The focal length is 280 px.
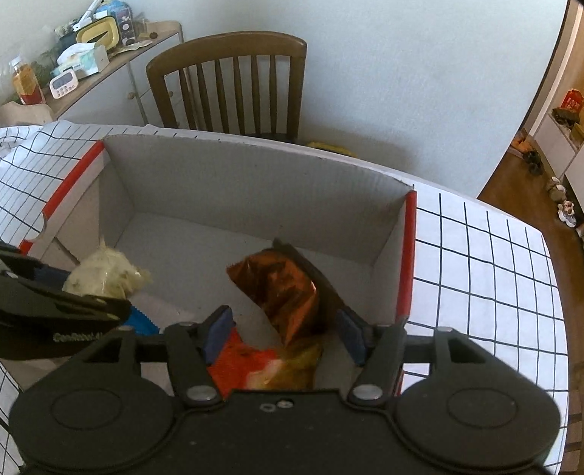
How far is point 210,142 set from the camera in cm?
20.2

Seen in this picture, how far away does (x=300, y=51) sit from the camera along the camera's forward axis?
66.7 cm

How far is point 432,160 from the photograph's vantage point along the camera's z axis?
3.329ft

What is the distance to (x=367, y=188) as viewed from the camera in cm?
19.6

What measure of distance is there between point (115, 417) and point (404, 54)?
3.277ft

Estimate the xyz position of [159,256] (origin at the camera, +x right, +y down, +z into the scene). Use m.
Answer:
(-0.135, 0.019, 0.265)

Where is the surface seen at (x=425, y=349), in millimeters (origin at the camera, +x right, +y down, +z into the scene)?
(45, 37, 81)

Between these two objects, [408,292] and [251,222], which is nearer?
[408,292]

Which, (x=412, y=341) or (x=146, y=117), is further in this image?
(x=146, y=117)

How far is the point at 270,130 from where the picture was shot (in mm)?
911

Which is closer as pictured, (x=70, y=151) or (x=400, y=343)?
(x=400, y=343)

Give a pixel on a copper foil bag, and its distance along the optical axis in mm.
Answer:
(288,291), 191 mm

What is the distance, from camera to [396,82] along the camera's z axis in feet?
2.639

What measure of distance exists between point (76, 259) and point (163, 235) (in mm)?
98

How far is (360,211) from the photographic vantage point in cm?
21.5

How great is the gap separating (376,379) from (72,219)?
263 millimetres

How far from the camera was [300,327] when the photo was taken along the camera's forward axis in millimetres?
180

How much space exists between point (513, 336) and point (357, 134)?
3.128 feet
